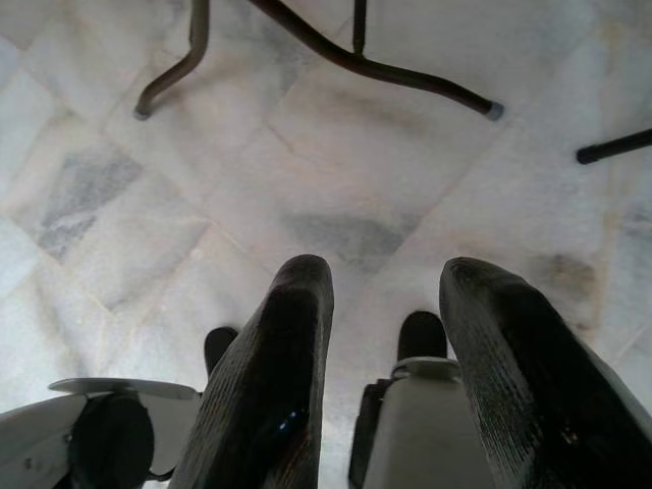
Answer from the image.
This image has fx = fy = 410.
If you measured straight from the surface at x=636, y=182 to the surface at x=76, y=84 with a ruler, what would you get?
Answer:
1025 millimeters
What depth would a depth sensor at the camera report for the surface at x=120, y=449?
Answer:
319 millimeters
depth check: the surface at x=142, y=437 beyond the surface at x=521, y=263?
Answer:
no
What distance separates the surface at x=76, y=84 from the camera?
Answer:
841 millimeters
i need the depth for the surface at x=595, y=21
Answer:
631 millimeters
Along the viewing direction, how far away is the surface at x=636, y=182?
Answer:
595 millimeters
